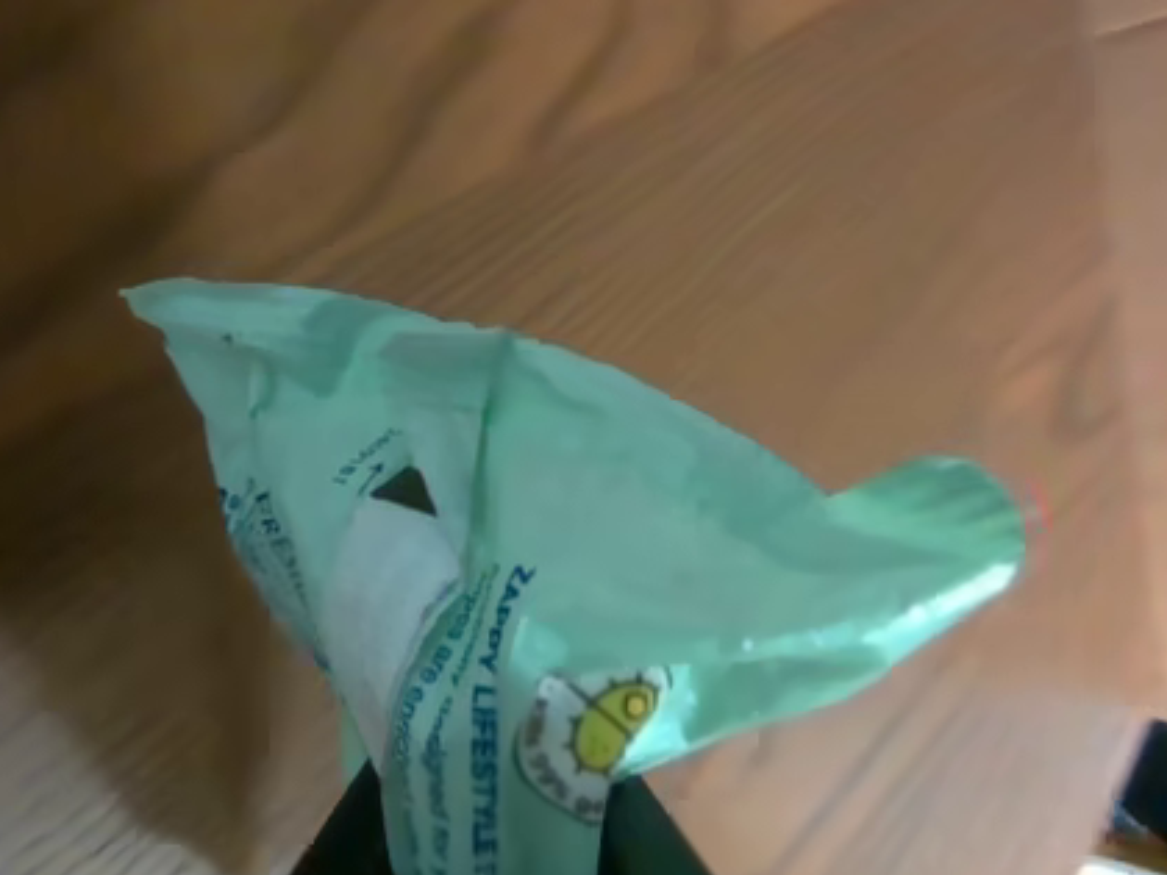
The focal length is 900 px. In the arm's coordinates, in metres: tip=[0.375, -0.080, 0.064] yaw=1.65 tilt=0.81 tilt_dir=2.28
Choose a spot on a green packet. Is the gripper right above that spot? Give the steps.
Green packet: at (548, 640)
Spot straight below the gripper: (200, 705)
Gap right in the picture ≈ -0.009 m (measured parallel to the ground, though from here the point appears right of the landing spot)
Gap up in the picture ≈ 0.023 m
Picture right, in the arm's axes = (cos(yaw), sin(yaw)) = (cos(1.65), sin(1.65)) = (-0.079, 0.997)
Picture up, in the arm's axes = (-sin(yaw), cos(yaw)) = (-0.997, -0.079)
Move = gap right * picture right + gap up * picture up = -0.009 * (-0.079, 0.997) + 0.023 * (-0.997, -0.079) = (-0.022, -0.011) m
Goal = tip + move = (0.375, -0.080) + (-0.022, -0.011) = (0.353, -0.091) m
Distance to move = sqrt((-0.022)^2 + (-0.011)^2) = 0.025 m
Lined up (within 0.02 m)? 0.025 >= 0.02, so no
